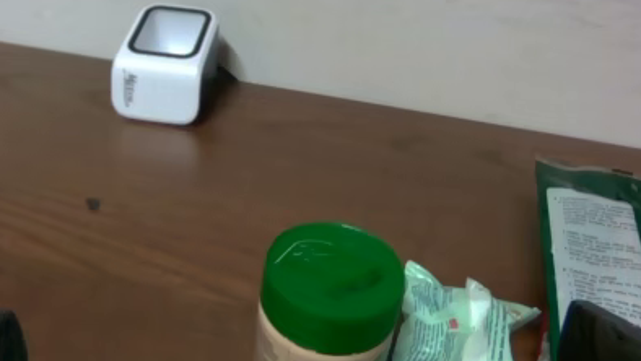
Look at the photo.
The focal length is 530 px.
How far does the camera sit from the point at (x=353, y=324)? 22.1 cm or so.
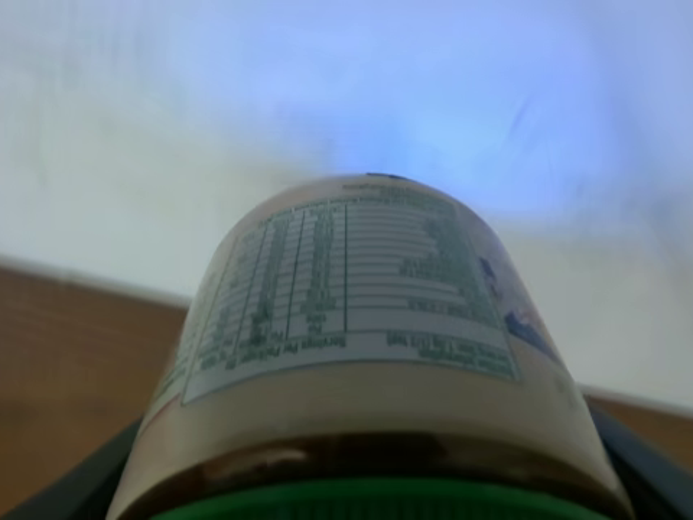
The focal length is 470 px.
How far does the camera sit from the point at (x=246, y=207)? 20.8 cm or so.
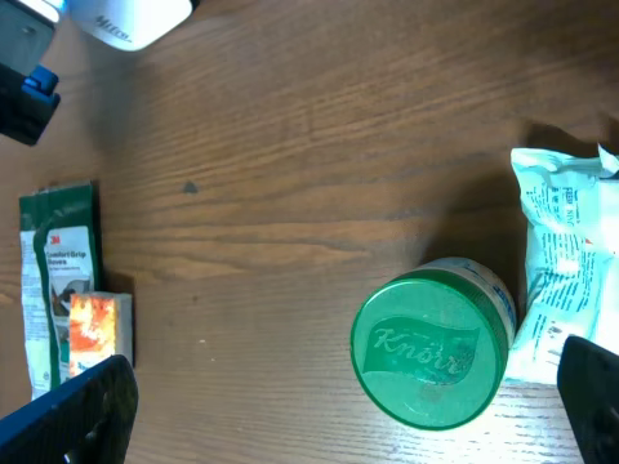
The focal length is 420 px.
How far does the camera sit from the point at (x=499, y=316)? 17.3 cm or so.
